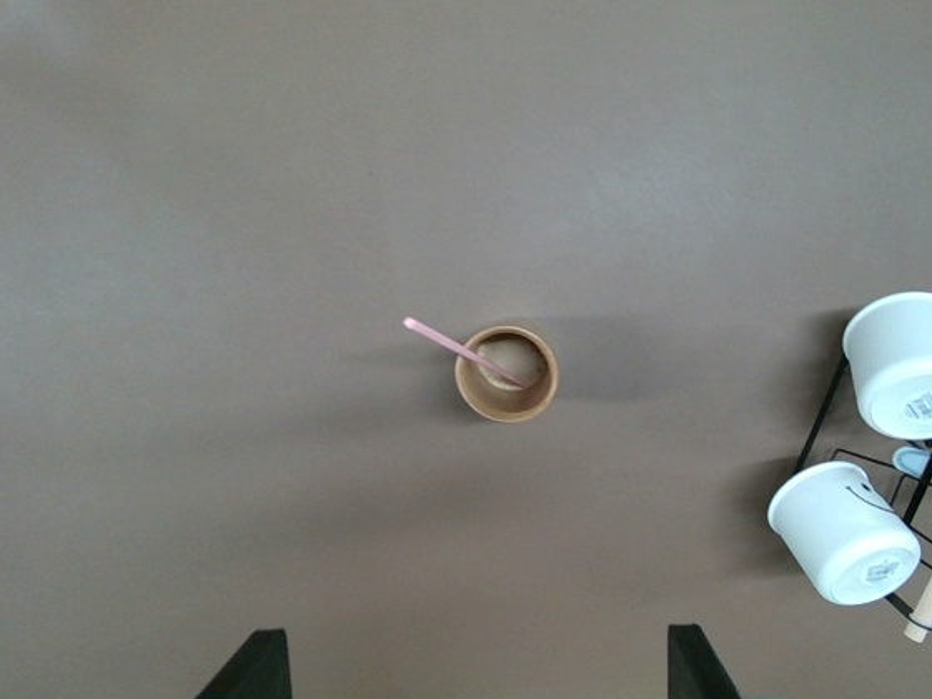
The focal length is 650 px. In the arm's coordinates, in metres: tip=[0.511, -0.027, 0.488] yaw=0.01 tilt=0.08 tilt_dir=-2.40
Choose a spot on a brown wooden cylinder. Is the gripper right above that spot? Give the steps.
Brown wooden cylinder: pixel (506, 375)
Spot straight below the gripper: (534, 390)
Error right in the image ≈ -0.027 m
Error up in the image ≈ 0.010 m
Image right, in the arm's axes = (cos(yaw), sin(yaw)) = (cos(0.01), sin(0.01)) = (1.000, 0.010)
Image up, in the arm's axes = (-sin(yaw), cos(yaw)) = (-0.010, 1.000)
Move = error right × image right + error up × image up = -0.027 × (1.000, 0.010) + 0.010 × (-0.010, 1.000) = (-0.027, 0.010) m
Goal = tip + move = (0.511, -0.027) + (-0.027, 0.010) = (0.484, -0.017) m
Distance to move = √((-0.027)² + 0.010²) = 0.029 m
Lined up (within 0.02 m)? 0.029 ≥ 0.02, so no
